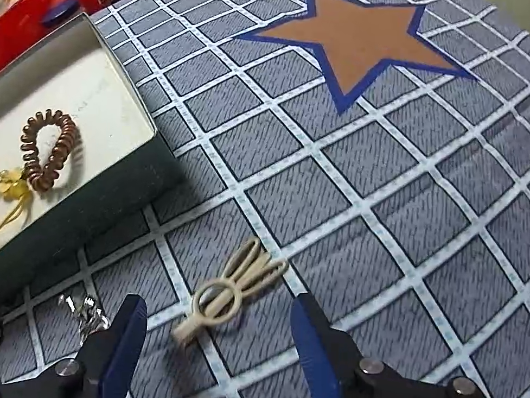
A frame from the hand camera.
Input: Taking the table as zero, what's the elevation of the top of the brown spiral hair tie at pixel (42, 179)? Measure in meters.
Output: approximately 0.027 metres
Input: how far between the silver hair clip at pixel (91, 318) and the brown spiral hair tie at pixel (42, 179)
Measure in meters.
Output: approximately 0.094 metres
